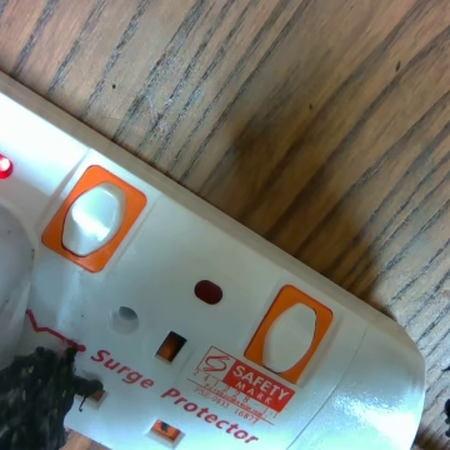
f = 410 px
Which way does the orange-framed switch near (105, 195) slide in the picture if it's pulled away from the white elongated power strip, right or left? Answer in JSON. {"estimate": "left"}
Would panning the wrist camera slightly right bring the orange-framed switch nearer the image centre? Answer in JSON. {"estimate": "no"}
